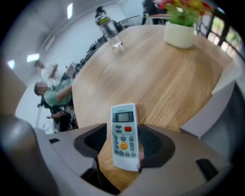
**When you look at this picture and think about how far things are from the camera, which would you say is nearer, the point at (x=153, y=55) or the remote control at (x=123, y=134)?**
The remote control at (x=123, y=134)

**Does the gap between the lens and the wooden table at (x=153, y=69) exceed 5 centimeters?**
Yes

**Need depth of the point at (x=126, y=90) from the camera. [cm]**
About 10.3 centimeters

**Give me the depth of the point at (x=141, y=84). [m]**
About 0.094 meters

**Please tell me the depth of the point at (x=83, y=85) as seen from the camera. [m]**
About 0.221 meters

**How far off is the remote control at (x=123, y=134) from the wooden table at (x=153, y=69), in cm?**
About 12.4 centimeters

